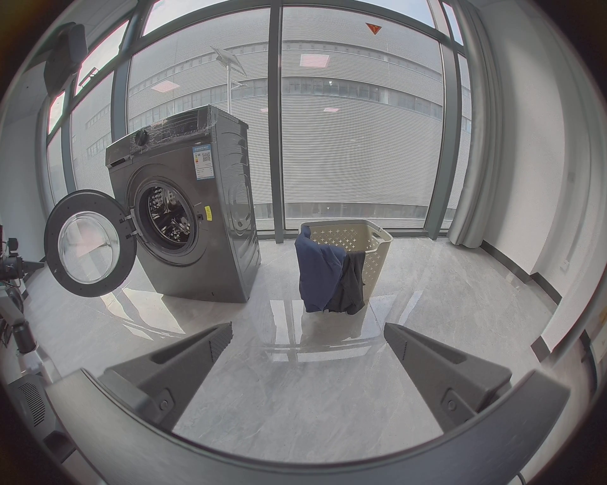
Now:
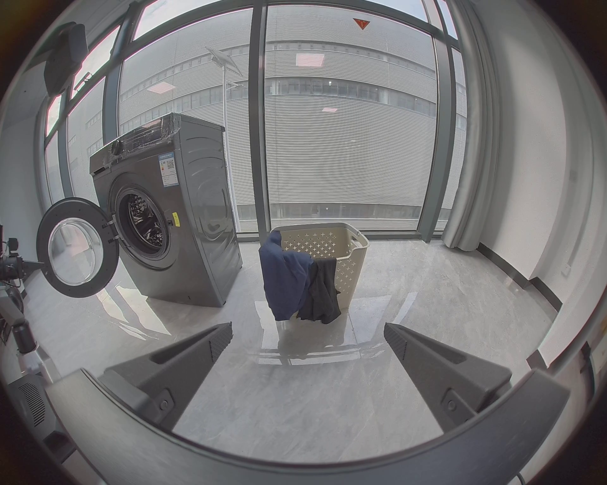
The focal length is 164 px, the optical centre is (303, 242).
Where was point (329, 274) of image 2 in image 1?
[359, 266]
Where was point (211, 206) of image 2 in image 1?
[238, 202]
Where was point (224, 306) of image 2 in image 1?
[248, 301]
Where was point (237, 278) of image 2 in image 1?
[257, 275]
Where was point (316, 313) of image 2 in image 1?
[344, 304]
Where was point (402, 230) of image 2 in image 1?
[410, 228]
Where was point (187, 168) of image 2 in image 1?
[222, 162]
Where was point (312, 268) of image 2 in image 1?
[345, 261]
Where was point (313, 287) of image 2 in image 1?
[344, 278]
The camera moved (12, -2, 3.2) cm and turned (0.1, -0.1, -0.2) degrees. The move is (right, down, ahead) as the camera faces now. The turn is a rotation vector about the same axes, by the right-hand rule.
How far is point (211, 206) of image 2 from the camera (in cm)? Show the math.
Same point in image 1: (238, 202)
Lens distortion: too large to triangulate
Depth ~ 64.2 cm
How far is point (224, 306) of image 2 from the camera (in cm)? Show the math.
Same point in image 1: (248, 301)
Lens distortion: too large to triangulate
Depth ~ 75.2 cm
